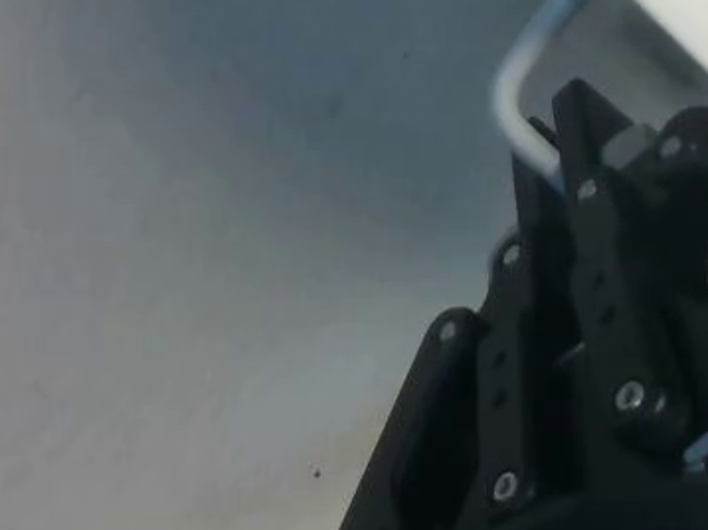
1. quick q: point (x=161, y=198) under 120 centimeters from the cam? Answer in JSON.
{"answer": true}
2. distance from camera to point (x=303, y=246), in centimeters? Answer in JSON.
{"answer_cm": 51.8}
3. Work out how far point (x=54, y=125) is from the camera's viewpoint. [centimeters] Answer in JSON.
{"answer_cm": 49.5}
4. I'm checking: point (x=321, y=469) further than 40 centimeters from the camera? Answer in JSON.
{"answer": true}
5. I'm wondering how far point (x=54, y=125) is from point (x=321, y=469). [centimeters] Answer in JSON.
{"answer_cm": 18.7}
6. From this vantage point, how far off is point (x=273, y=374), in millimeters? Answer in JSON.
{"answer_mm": 529}
